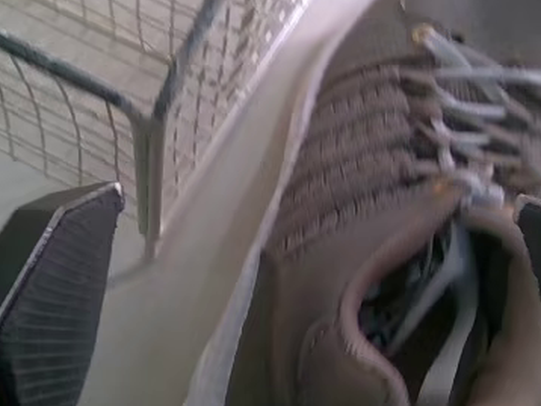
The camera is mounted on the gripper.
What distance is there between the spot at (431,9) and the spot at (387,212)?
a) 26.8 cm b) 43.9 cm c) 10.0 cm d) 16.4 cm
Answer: c
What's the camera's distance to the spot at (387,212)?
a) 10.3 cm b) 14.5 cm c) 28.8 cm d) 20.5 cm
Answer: b
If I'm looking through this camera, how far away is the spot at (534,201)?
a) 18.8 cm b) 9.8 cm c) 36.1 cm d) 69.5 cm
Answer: b
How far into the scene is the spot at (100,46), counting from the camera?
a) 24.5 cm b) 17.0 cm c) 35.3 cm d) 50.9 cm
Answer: a
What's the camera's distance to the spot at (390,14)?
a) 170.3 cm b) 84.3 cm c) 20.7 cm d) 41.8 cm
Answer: c
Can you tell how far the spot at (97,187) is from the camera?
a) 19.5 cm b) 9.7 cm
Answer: b
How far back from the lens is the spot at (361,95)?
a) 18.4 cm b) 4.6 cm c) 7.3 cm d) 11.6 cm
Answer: a
